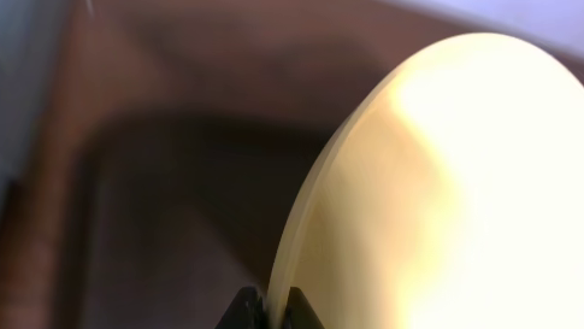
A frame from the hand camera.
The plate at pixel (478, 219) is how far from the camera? ~15.6 centimeters.
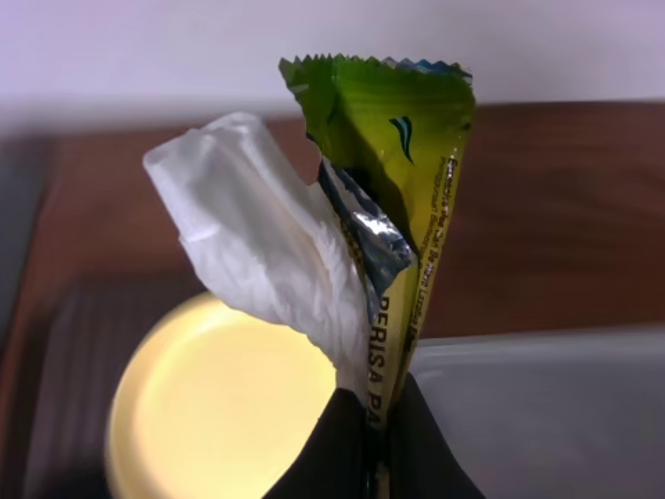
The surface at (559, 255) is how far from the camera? ~36.1 centimeters.
